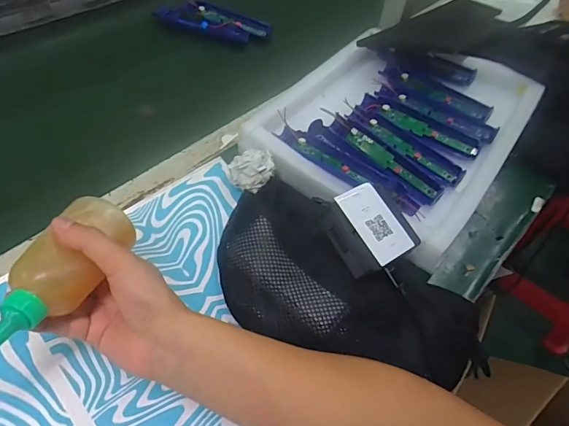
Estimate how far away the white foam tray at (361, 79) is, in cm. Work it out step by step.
Edges: (266, 102), (465, 226)
True size ≈ 32.3 cm
Size in the image = √((465 - 266)² + (226 - 102)²) = 234 px
Focal length ≈ 420 px
Distance = focal length × true size / size in the image = 420 × 32.3 / 234 = 58.0 cm
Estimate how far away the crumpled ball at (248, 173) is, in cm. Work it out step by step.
Edges: (228, 169), (275, 169)
True size ≈ 5.8 cm
Size in the image = 275 - 228 = 47 px
Distance = focal length × true size / size in the image = 420 × 5.8 / 47 = 51.8 cm
